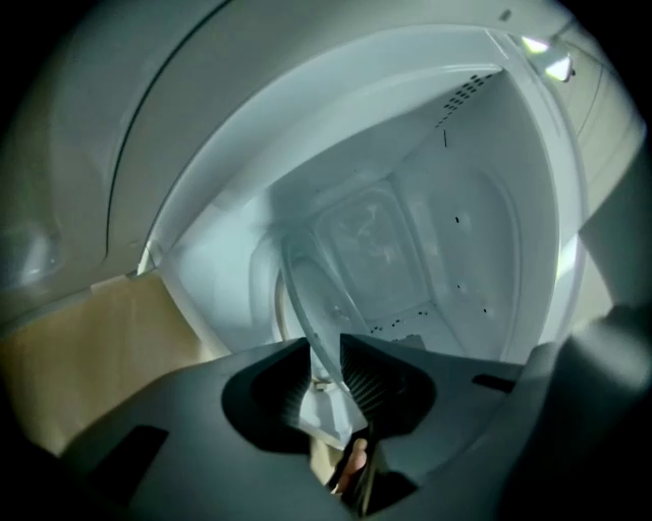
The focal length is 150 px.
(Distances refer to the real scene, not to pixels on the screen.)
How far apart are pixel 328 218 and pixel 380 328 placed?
26.3 centimetres

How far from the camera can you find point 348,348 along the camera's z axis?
0.286 ft

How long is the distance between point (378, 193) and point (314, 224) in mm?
129

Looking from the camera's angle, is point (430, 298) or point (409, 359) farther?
point (430, 298)

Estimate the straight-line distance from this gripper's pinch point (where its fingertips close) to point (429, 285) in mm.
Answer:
266

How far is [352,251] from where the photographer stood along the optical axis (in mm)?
293

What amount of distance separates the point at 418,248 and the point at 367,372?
0.260m

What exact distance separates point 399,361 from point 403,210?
0.256 m

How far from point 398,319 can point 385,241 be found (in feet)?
0.585

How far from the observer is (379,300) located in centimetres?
31.7

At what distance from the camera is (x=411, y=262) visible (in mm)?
280

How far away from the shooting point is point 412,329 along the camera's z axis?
272 millimetres

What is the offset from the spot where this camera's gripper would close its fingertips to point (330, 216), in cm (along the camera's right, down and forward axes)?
(0.4, -13.6, 16.8)

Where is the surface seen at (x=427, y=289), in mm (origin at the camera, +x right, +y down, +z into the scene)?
(220, 62, 290)

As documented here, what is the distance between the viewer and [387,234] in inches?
10.73

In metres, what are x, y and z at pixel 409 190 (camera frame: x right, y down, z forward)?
(0.131, -0.109, 0.209)

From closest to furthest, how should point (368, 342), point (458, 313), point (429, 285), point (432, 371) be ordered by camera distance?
point (432, 371)
point (368, 342)
point (458, 313)
point (429, 285)

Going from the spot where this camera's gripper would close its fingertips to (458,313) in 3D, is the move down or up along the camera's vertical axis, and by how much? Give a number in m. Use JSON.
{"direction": "down", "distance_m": 0.035}

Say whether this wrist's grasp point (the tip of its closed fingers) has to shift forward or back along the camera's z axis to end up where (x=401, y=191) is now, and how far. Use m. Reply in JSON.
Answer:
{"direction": "forward", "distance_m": 0.116}

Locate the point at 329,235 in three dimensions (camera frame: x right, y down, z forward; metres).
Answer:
(0.010, -0.048, 0.289)

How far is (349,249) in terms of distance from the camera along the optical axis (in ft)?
0.961

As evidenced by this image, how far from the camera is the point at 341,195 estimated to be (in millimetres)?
248

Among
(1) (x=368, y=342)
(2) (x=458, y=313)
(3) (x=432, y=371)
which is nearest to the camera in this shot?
(3) (x=432, y=371)

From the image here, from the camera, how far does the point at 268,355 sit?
6.9 centimetres

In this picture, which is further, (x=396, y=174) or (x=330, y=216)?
(x=330, y=216)

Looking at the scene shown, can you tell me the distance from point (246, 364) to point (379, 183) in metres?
0.293

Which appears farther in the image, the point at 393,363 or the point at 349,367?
the point at 349,367
